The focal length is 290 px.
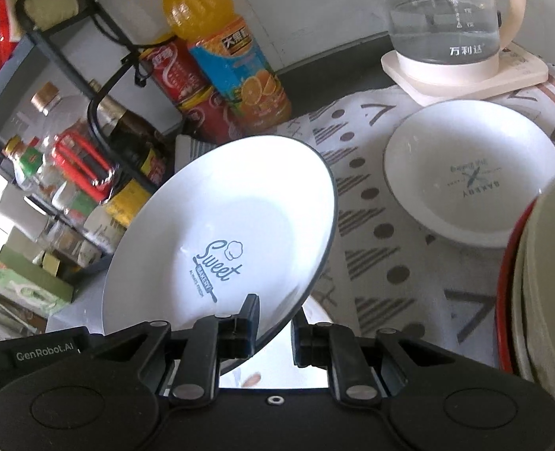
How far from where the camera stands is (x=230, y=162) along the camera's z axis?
213 mm

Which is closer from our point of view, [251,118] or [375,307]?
[375,307]

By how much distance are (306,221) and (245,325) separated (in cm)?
8.4

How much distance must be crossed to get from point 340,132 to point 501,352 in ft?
0.957

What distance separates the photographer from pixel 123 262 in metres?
0.205

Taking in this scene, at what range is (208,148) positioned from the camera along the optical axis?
38.6cm

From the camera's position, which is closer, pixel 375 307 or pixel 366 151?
pixel 375 307

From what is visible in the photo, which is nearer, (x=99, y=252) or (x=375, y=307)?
(x=375, y=307)

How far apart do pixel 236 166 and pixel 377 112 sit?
0.655ft

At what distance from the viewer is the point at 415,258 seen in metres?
0.207

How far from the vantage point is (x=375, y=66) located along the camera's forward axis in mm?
367

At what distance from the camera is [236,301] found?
6.79 inches

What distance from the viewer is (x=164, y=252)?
216 millimetres

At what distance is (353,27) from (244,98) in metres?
0.204

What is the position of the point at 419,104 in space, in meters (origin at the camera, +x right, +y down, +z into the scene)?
(0.165, -0.142, 0.293)

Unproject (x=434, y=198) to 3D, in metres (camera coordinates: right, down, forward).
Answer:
(0.135, -0.024, 0.226)

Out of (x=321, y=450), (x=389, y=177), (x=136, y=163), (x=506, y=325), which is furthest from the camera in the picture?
(x=136, y=163)

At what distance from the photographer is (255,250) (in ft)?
0.608

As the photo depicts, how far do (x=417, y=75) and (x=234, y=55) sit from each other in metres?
0.218

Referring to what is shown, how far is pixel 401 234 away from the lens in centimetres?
22.5

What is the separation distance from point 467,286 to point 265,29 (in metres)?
0.400

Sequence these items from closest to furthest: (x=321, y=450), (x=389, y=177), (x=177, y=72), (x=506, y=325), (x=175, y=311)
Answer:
(x=321, y=450)
(x=506, y=325)
(x=175, y=311)
(x=389, y=177)
(x=177, y=72)

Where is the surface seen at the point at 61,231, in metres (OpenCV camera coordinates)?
(-0.336, 0.006, 0.366)
